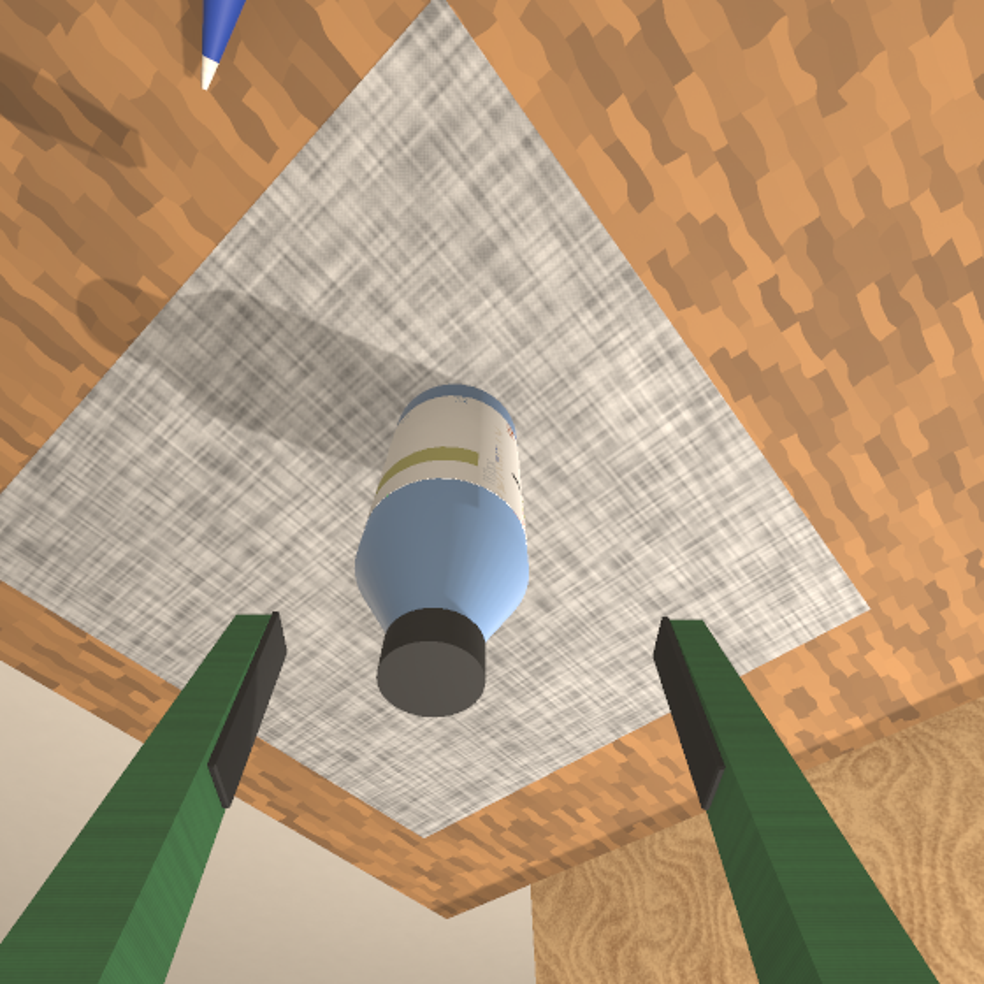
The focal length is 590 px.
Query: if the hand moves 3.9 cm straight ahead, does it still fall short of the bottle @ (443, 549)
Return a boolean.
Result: True
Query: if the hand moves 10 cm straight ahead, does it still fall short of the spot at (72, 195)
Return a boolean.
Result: True
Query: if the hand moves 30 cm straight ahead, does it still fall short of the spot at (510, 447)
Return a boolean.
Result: False
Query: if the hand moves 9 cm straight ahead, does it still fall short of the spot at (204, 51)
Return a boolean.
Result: True
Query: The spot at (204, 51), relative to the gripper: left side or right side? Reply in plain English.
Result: From the hand's current position, the spot at (204, 51) is to the left.
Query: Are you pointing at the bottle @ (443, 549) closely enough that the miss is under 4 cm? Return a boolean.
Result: True
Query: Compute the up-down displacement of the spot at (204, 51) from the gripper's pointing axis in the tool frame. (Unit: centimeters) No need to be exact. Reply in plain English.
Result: On the wrist cam picture, the spot at (204, 51) is away from where the fingers aim, vertically, by 11 cm up.
